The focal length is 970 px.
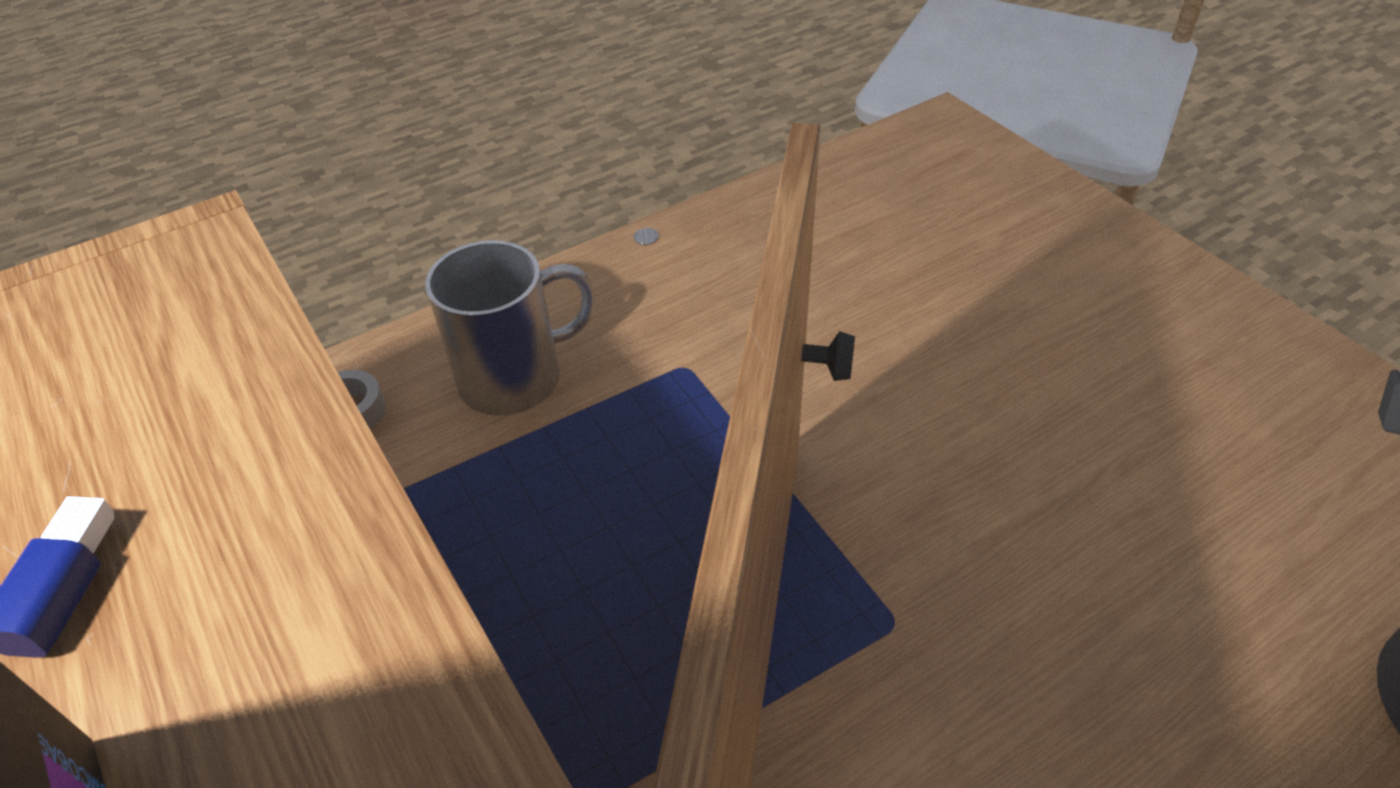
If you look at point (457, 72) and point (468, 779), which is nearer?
point (468, 779)

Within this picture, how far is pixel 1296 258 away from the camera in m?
1.879

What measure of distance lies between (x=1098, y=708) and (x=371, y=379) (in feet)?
1.672

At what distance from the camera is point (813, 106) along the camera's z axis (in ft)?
7.552

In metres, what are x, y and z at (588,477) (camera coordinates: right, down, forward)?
(-0.074, 0.055, 0.645)

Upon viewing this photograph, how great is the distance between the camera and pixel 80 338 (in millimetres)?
379

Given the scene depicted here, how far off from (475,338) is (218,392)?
27.8 cm

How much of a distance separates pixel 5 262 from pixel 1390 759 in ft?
7.769

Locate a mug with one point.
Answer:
(505,338)

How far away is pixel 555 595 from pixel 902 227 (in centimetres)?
43.3

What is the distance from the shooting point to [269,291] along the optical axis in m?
0.395

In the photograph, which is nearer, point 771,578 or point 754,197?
point 771,578

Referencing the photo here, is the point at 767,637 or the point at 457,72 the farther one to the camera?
the point at 457,72

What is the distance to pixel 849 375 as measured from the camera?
0.529 metres

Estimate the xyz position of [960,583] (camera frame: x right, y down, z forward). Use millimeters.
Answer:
(156, 114, 583)

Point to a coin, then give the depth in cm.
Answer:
[646,236], 81.5 cm

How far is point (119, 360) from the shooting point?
0.370 meters

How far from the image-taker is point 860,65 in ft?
7.952

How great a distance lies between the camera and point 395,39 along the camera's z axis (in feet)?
8.497
